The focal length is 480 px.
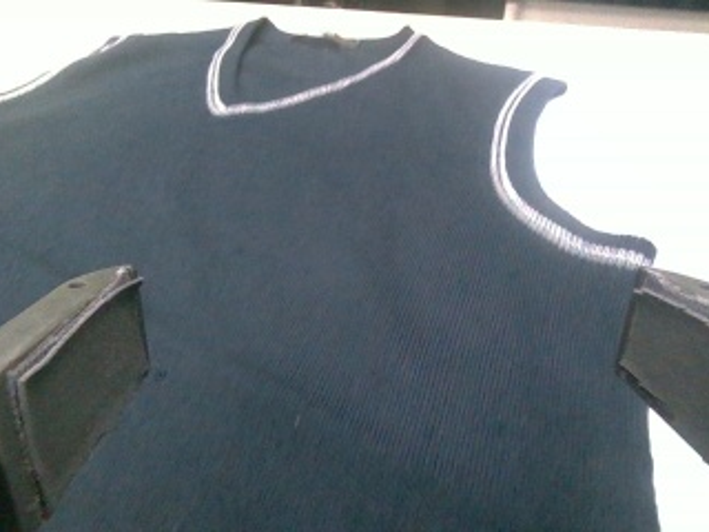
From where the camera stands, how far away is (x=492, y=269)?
0.209 meters

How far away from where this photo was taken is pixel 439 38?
1.386ft

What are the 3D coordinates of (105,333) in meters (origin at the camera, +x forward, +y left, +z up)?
(0.076, 0.040, -0.011)

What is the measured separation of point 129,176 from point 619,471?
27.2 centimetres

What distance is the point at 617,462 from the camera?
0.146m

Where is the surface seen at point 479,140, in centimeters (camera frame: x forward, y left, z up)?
(29.1, -7.5, 7.5)

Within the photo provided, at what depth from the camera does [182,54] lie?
0.426 metres

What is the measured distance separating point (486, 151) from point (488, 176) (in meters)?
0.025

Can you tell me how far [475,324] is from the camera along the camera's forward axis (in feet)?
0.615

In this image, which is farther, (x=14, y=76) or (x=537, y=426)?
(x=14, y=76)

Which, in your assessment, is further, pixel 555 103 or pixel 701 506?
pixel 555 103

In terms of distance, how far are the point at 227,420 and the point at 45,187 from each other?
7.86 inches

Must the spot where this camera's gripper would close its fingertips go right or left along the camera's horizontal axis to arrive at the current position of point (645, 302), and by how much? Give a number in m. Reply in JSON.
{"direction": "right", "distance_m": 0.046}

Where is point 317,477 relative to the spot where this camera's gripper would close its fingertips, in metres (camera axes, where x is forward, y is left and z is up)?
(0.032, 0.016, -0.057)

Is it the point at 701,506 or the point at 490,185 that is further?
the point at 490,185

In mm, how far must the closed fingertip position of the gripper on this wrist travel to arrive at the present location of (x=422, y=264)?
103

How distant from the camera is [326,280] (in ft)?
0.679

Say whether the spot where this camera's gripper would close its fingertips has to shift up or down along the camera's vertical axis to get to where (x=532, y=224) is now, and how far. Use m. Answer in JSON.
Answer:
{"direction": "up", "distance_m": 0.026}

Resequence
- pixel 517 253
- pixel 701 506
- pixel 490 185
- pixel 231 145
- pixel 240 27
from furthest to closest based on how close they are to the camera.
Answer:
pixel 240 27 → pixel 231 145 → pixel 490 185 → pixel 517 253 → pixel 701 506

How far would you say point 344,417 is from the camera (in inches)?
6.26

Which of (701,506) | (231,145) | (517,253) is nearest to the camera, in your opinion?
(701,506)

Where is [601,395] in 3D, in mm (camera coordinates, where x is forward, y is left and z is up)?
(163, -83, -44)

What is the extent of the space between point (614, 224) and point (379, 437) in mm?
155

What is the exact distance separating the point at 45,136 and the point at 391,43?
0.925 ft

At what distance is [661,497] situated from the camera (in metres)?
0.140

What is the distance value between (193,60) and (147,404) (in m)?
0.343

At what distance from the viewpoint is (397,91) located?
0.345 metres
